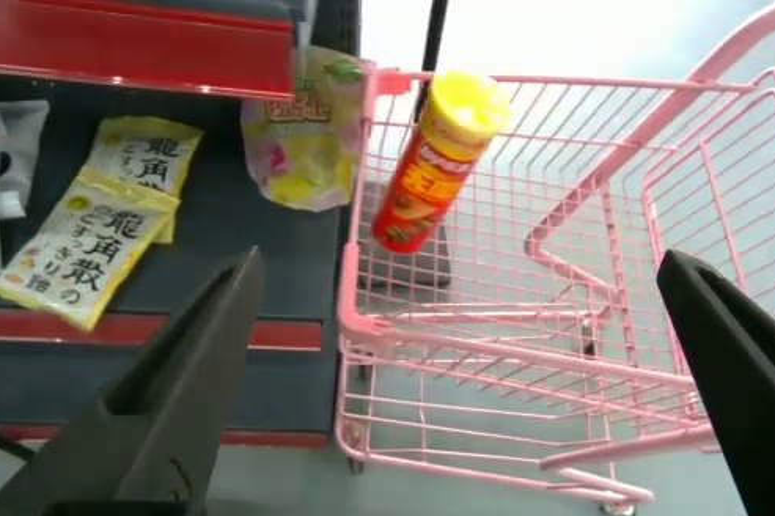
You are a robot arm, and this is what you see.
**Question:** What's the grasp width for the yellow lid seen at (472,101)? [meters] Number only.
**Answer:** 0.064

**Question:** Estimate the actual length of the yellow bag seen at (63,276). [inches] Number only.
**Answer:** 7.1

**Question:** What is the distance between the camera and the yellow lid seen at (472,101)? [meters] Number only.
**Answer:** 0.411

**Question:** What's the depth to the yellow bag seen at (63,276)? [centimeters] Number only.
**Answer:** 58.8

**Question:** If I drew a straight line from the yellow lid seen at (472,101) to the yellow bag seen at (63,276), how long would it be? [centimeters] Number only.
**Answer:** 49.9

